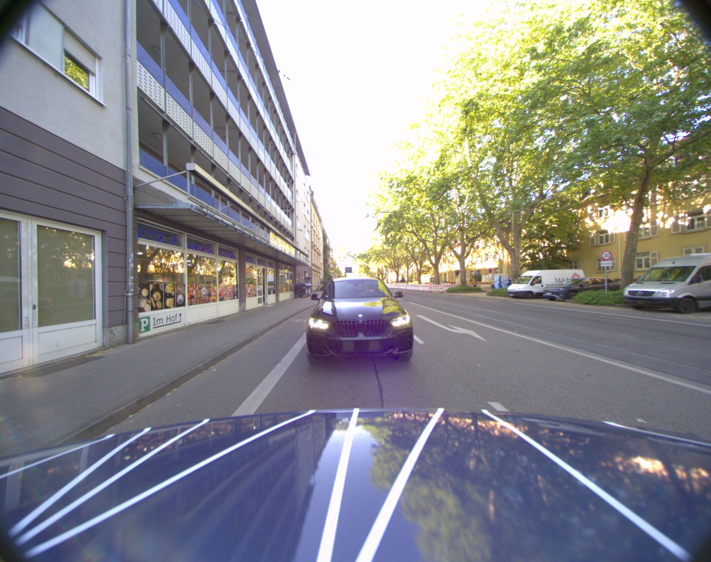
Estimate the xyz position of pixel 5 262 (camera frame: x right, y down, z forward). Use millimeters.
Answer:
(-5303, -320, 3771)

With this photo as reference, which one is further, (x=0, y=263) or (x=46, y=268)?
(x=46, y=268)

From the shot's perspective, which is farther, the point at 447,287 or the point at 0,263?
the point at 447,287

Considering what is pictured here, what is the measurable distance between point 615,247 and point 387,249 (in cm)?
4506

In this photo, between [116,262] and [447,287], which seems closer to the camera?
[116,262]

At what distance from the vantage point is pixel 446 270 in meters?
67.9

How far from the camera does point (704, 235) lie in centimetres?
1944

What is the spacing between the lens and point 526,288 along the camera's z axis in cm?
2011

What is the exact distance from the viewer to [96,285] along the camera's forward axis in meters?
5.08

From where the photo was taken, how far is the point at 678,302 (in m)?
10.8

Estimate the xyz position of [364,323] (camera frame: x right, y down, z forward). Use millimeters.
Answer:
(118, 659, 4106)

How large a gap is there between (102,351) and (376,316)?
5.67 m

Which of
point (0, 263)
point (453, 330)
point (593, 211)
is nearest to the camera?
point (0, 263)

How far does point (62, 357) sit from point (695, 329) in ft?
52.5

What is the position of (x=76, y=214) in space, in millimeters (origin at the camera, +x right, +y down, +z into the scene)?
(-5210, -1292, 4635)

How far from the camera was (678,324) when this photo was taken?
8.80 m

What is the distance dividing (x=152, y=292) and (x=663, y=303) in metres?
19.3

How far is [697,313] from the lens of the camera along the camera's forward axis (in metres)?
11.3

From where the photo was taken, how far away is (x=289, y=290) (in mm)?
22399

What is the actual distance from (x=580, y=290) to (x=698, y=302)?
636 cm

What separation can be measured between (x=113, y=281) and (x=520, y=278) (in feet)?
83.8

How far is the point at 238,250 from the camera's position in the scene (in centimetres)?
1165

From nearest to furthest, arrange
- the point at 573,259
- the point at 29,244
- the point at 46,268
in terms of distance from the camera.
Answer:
the point at 29,244 → the point at 46,268 → the point at 573,259
